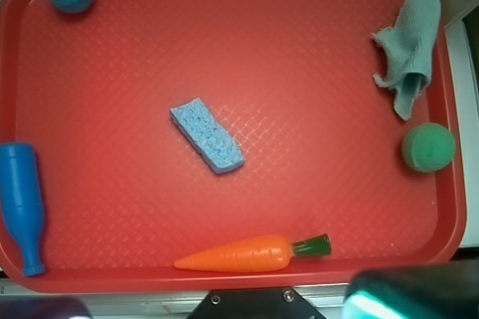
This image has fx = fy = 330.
Q1. In this image, is the green ball narrower than 5.4 centimetres?
A1. yep

Q2. Compute the norm of the vector from the cloth at pixel (411, 47) to the green ball at pixel (427, 147). I need it in cm.
A2. I get 8.6 centimetres.

Q3. Give me the depth of the green ball. I need it in cm.
A3. Depth: 26.6 centimetres.

